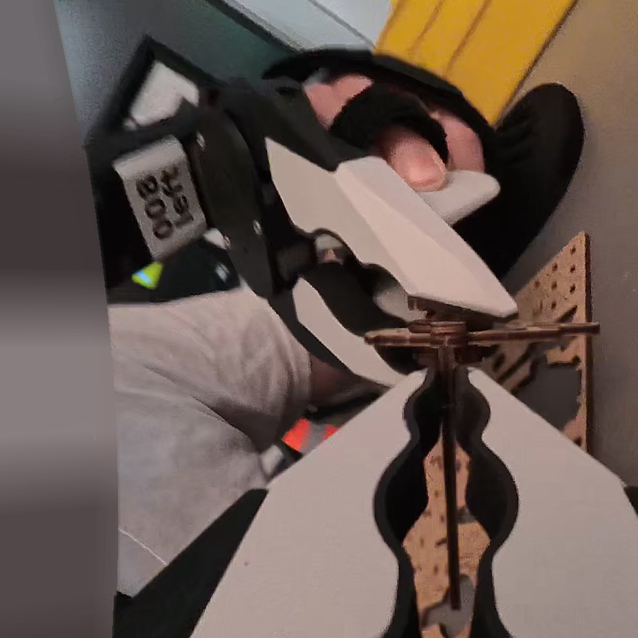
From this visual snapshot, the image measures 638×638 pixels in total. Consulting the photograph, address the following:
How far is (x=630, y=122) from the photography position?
261mm

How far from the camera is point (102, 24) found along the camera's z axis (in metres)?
1.475

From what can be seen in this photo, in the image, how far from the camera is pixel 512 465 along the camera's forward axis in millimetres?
92

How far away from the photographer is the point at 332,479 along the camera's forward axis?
0.312ft

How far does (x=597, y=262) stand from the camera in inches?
9.20

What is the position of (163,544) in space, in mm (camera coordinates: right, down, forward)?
(-81, 124, 324)

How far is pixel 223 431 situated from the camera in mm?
384

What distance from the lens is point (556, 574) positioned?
0.229 feet

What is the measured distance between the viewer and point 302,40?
8.925ft

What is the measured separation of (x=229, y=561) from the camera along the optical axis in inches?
3.21
